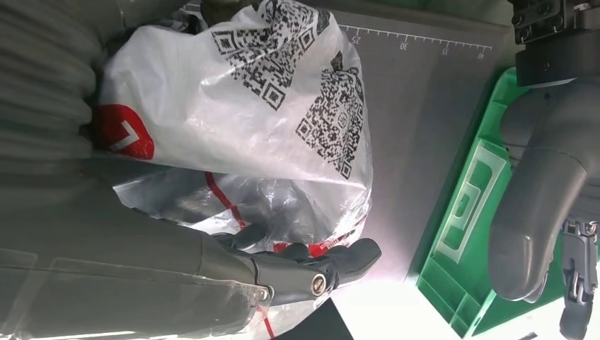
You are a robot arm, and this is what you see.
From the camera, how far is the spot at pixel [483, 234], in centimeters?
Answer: The spot at pixel [483, 234] sits 47.1 centimeters from the camera.
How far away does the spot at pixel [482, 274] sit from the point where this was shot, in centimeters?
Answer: The spot at pixel [482, 274] appears at a camera distance of 46.7 centimeters.
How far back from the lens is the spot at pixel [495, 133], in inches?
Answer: The estimated depth of the spot at pixel [495, 133] from the camera is 15.5 inches.
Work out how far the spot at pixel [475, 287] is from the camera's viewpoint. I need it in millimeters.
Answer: The distance from the camera to the spot at pixel [475, 287] is 471 millimeters.
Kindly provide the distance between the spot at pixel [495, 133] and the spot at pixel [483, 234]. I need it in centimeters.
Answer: Straight-line distance, the spot at pixel [495, 133] to the spot at pixel [483, 234]: 17.0 centimeters.
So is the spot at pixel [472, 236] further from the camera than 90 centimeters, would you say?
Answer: No
